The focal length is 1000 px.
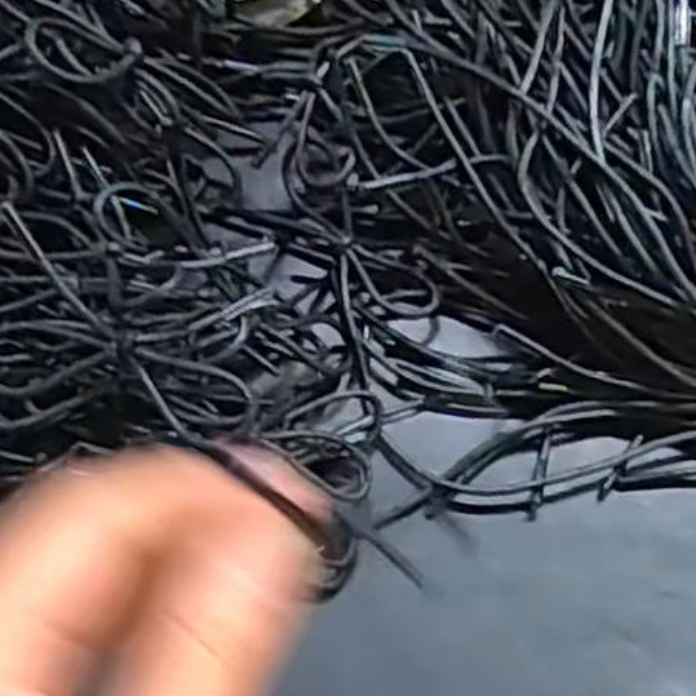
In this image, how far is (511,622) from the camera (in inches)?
10.78

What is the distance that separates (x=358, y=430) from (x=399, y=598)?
0.052m

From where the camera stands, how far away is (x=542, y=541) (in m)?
0.288

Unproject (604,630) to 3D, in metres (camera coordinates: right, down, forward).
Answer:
(0.074, 0.081, 0.274)

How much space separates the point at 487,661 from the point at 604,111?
168 millimetres

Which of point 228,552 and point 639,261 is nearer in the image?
point 228,552

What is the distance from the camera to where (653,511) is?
292mm

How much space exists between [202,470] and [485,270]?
0.155 metres

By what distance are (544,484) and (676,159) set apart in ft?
0.334

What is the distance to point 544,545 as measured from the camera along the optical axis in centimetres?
28.7

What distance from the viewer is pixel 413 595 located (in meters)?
0.278

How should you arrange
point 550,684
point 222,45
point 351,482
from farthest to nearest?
point 222,45 > point 351,482 > point 550,684

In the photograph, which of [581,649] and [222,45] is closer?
[581,649]

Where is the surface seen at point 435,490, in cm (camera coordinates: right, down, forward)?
(2.6, 4.3, 29.5)

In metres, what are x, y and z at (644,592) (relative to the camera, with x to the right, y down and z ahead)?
(0.087, 0.071, 0.279)

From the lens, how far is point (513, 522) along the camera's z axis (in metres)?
0.292

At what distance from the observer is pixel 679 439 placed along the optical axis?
296mm

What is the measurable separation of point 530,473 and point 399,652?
0.070 metres

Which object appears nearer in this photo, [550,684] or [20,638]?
[20,638]

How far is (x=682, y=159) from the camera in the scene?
29.4 cm

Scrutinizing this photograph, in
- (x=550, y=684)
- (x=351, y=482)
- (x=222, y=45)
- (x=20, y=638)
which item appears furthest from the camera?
(x=222, y=45)

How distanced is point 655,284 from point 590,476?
0.195ft

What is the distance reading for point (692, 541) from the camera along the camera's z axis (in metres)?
0.286
